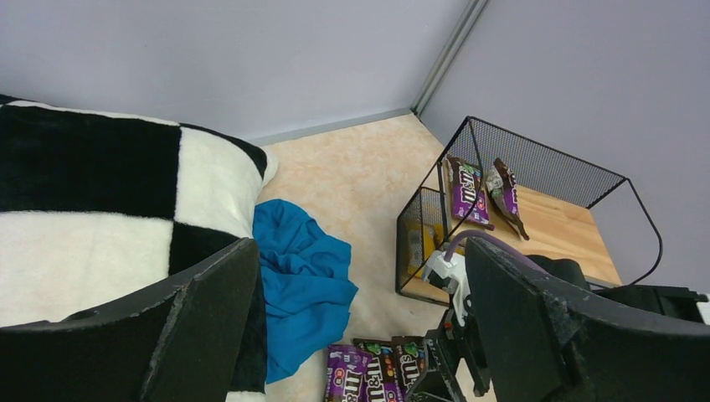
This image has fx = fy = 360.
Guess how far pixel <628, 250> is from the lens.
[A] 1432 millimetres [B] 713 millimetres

[B]

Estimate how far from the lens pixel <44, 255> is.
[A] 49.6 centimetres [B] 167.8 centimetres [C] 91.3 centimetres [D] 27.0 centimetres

[D]

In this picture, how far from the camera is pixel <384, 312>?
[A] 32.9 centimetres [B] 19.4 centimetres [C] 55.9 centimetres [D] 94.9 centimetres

[C]

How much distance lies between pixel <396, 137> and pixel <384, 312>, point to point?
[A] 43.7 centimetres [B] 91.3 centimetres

[A]

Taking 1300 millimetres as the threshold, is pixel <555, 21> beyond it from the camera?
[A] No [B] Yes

[A]

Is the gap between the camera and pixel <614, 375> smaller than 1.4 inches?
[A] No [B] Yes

[A]

